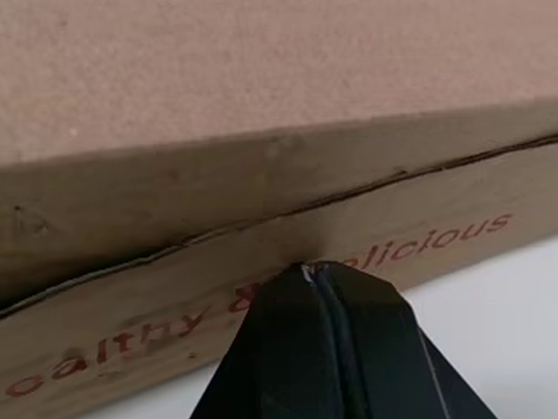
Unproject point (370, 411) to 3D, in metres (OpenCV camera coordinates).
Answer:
(0.009, 0.020, 0.065)

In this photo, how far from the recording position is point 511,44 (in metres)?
0.101

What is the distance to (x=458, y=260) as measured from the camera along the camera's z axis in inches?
5.28

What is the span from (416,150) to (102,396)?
0.060m

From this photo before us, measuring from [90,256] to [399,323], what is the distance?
0.120 feet

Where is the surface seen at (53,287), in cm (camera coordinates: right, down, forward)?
(-2.4, 0.8, 6.9)

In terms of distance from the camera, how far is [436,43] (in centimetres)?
9.2

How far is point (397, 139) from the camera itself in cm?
8.0

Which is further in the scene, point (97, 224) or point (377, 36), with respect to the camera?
point (377, 36)

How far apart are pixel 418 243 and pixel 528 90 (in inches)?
1.28

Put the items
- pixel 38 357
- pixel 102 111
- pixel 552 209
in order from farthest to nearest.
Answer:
pixel 552 209
pixel 38 357
pixel 102 111

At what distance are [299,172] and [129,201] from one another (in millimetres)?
20

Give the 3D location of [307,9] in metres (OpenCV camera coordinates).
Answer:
(0.004, -0.025, 0.085)

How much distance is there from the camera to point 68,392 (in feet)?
0.312

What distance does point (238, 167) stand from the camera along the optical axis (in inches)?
2.67

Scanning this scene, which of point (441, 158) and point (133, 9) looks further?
point (441, 158)

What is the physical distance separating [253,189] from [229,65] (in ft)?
0.044

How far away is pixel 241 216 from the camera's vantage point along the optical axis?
7.7 cm

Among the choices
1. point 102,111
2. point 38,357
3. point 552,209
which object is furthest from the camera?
point 552,209

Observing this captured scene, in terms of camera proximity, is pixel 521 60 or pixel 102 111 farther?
pixel 521 60

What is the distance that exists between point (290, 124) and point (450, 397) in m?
0.033

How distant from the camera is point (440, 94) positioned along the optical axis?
0.084 m

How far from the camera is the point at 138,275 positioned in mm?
75
